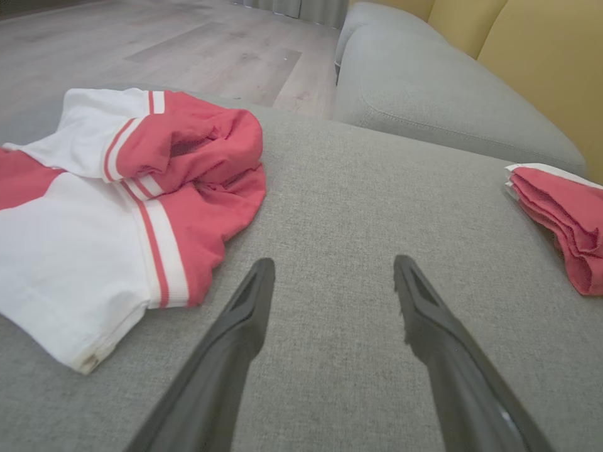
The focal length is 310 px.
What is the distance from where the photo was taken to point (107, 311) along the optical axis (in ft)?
0.502

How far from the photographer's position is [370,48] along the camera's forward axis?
0.966 m

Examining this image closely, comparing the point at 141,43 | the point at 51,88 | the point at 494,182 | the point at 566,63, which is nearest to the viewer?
the point at 494,182

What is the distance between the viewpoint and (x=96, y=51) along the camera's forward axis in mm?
1523

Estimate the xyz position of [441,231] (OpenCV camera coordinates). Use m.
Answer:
(0.117, 0.005, 0.245)

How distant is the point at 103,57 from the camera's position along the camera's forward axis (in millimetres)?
1481

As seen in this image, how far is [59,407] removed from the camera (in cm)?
13.7

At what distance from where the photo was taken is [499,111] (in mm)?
664

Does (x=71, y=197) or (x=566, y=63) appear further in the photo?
(x=566, y=63)

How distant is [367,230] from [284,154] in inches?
4.79

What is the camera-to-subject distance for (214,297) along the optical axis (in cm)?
18.0

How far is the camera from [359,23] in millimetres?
1505

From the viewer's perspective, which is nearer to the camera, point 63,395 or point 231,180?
point 63,395

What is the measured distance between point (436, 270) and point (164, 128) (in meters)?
0.214

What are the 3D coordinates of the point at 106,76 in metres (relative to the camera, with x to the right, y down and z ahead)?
(-0.789, -0.606, 1.323)

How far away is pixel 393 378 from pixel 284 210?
0.140 meters

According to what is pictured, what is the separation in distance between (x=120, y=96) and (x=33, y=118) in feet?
0.301

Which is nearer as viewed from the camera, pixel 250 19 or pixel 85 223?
pixel 85 223

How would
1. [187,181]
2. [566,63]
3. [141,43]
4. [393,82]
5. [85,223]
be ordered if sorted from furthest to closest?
[141,43] > [566,63] > [393,82] > [187,181] > [85,223]

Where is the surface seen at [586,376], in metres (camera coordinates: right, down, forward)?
(0.179, 0.095, 0.167)

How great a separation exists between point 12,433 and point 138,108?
24.9 cm

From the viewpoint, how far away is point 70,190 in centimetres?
21.9

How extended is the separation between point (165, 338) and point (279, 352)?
0.059 meters
